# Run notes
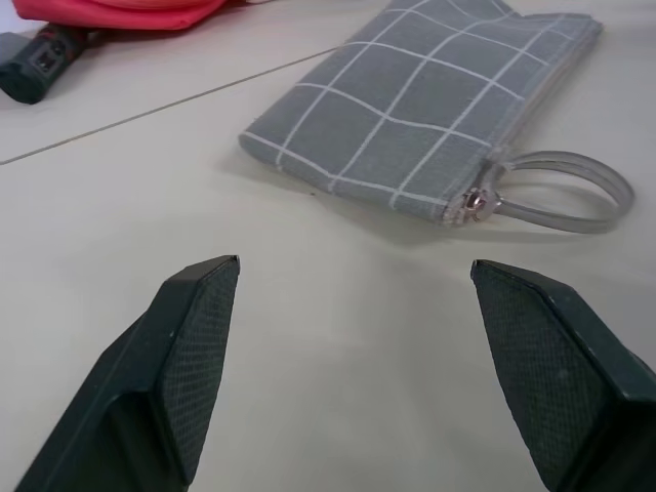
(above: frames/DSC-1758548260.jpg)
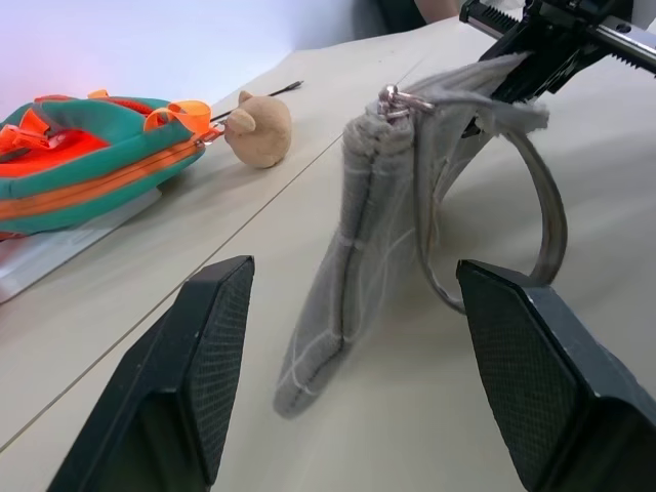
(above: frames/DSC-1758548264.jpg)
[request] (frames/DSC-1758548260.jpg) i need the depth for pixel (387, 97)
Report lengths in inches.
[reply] 7.3in
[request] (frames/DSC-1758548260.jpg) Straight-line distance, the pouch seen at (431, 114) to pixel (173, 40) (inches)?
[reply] 12.5in
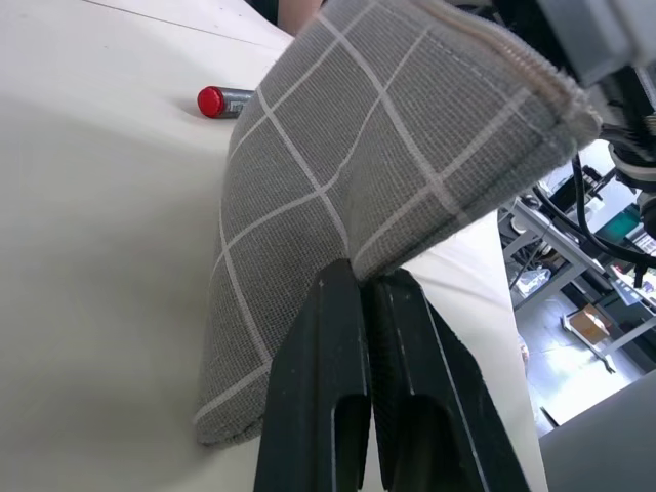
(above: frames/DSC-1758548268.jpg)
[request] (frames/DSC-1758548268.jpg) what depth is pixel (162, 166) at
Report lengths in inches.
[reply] 6.7in
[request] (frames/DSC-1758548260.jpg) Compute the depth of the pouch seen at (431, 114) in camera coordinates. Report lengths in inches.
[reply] 6.9in
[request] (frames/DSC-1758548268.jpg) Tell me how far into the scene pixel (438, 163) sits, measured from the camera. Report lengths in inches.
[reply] 2.9in
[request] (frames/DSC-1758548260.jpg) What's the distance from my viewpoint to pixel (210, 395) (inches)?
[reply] 3.1in
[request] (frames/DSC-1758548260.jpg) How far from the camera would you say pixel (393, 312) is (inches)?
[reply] 5.1in
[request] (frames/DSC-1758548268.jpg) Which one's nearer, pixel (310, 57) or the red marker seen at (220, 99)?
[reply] pixel (310, 57)
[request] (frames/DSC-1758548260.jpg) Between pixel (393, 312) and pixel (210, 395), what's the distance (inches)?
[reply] 2.7in
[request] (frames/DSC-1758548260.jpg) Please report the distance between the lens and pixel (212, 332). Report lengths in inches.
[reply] 3.2in
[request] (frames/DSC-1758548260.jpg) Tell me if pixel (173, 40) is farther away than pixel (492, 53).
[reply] yes
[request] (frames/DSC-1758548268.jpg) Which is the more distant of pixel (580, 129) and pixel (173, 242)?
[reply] pixel (173, 242)
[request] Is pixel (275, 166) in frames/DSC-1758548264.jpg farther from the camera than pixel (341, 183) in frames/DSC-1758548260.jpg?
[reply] yes
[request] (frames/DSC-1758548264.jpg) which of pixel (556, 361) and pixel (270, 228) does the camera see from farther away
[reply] pixel (270, 228)
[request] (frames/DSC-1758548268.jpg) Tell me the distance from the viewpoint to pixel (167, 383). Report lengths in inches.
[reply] 4.1in
